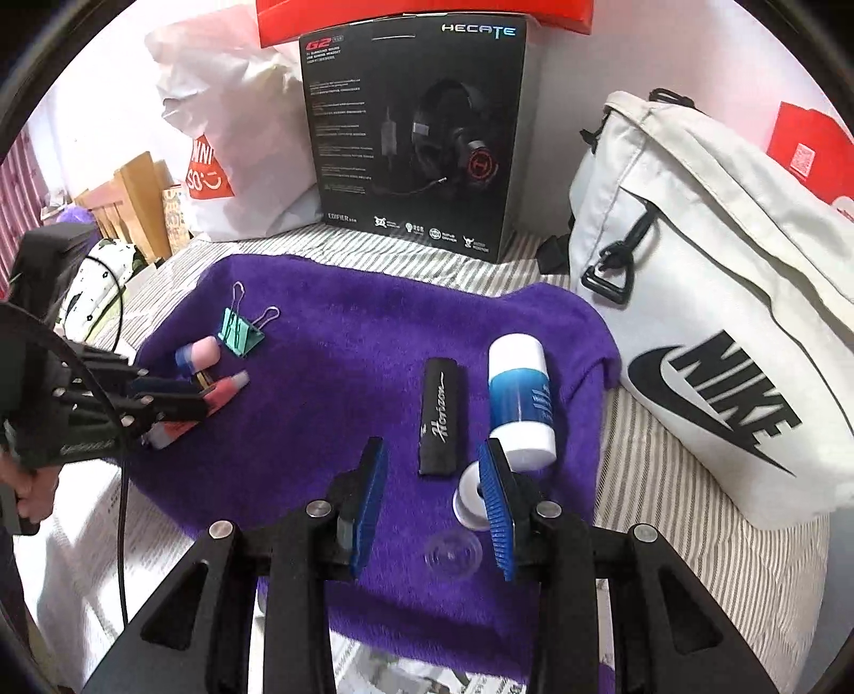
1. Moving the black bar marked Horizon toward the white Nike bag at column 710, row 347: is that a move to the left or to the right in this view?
right
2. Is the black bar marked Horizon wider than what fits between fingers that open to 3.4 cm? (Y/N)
N
